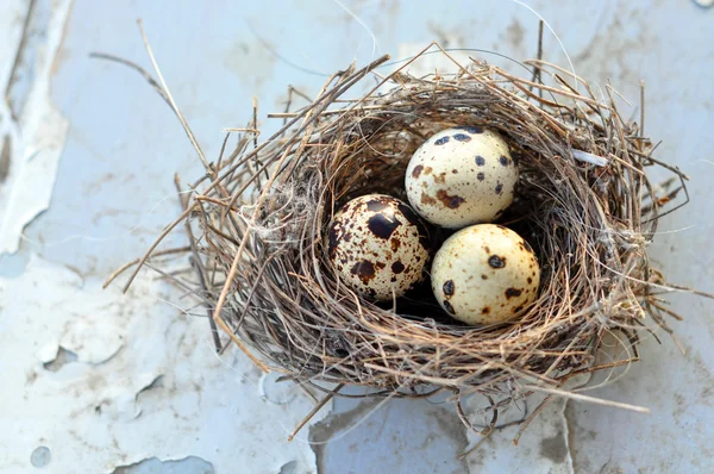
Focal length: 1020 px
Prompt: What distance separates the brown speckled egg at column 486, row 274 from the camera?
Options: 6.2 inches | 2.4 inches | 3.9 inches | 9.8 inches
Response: 9.8 inches

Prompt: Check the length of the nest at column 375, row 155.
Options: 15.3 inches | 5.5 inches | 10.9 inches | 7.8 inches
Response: 5.5 inches

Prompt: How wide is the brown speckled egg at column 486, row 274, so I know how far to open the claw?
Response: 1.0 inches.

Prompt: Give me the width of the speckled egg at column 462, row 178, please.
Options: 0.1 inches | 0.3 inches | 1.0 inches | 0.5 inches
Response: 1.0 inches

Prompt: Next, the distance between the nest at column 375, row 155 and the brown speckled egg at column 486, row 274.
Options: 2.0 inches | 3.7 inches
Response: 2.0 inches

